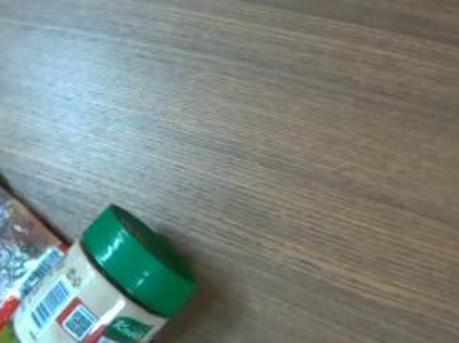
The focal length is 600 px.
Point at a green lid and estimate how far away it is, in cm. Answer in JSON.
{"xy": [138, 258], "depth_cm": 29.7}
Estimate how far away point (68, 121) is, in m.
0.409
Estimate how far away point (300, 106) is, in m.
0.360
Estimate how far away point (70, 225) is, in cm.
38.7
